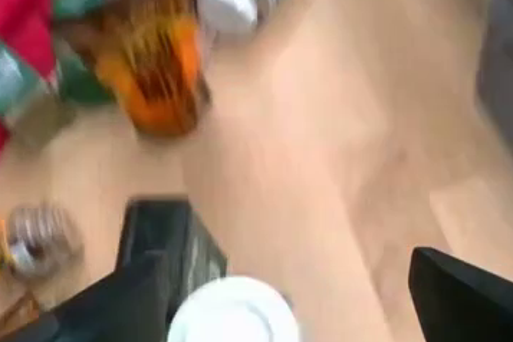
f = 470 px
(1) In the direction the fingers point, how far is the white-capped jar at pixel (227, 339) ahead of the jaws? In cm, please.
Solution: 2.9
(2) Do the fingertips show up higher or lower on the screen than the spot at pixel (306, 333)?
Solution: higher
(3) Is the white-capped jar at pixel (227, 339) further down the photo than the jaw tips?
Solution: yes
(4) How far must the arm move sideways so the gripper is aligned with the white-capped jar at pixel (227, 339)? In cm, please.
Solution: 1.7 to the left
